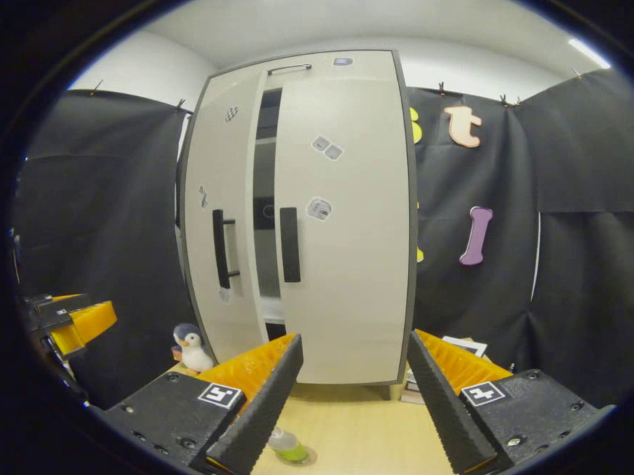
Which is closer to where the photo was taken from, the point at (432,324) or the point at (227,382)?
=> The point at (227,382)
Depth-wise, which is further back, the point at (426,326) or the point at (187,342)?
=> The point at (426,326)
Distance, the point at (426,326) to the point at (178,124)?
=> 181.7 cm
